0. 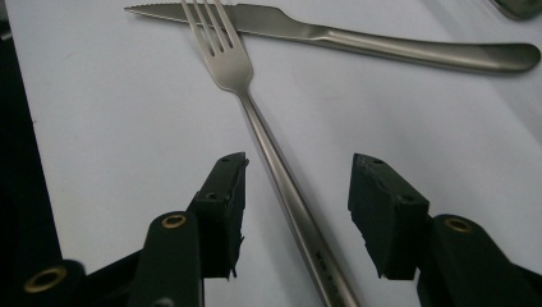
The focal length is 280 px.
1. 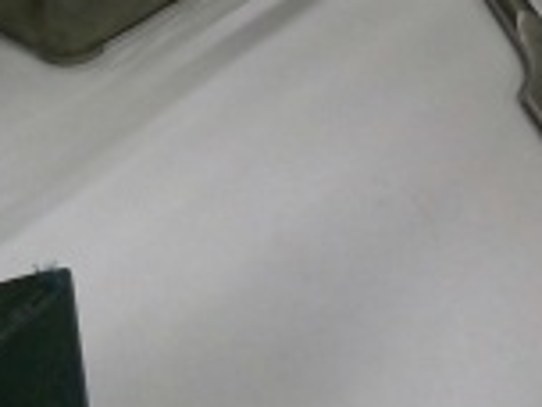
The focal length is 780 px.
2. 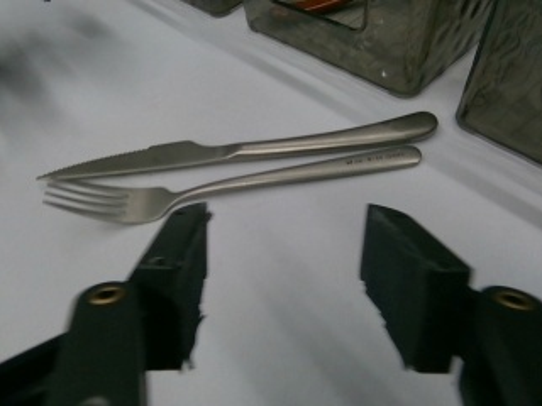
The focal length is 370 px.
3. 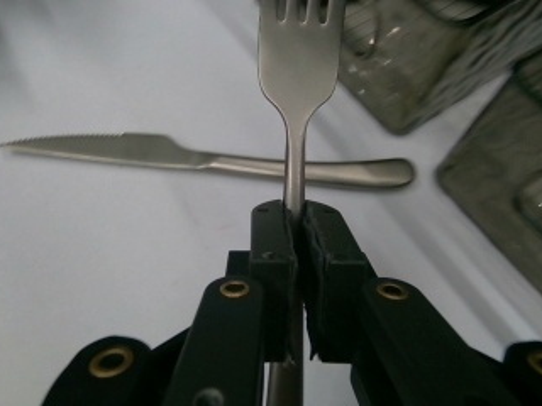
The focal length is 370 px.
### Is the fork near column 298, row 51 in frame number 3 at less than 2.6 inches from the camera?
No

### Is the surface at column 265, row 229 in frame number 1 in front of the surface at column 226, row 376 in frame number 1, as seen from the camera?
No

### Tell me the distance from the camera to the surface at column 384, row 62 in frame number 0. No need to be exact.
6 inches

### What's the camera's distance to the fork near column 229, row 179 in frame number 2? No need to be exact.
8 inches

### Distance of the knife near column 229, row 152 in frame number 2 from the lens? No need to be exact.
8 inches

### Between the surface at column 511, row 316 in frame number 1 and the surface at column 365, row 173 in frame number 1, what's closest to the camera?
The surface at column 511, row 316 in frame number 1

